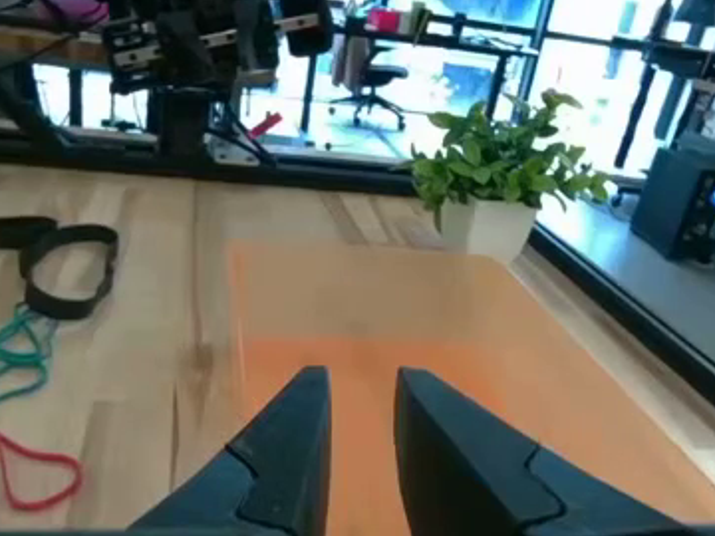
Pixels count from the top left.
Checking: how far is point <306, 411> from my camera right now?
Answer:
Around 9cm
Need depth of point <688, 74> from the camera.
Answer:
Around 381cm
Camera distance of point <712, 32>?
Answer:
Around 386cm
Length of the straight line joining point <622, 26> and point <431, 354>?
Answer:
Around 459cm
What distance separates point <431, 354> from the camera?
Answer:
Around 45cm
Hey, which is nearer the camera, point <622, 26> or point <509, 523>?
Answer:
Point <509, 523>
